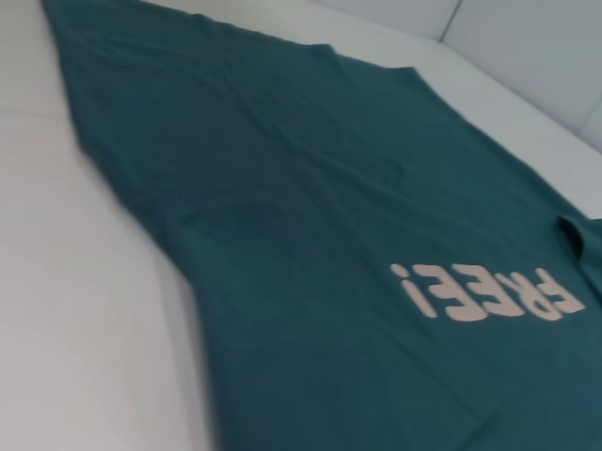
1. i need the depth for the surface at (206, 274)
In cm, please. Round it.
That's 31 centimeters.
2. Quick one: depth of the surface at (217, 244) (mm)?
Its depth is about 333 millimeters.
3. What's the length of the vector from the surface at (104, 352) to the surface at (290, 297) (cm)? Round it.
My estimate is 11 centimeters.
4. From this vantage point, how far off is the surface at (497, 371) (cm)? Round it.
The surface at (497, 371) sits about 33 centimeters away.
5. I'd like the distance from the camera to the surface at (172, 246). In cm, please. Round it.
Maybe 32 centimeters.
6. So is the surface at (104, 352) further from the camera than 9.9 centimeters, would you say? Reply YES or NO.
YES
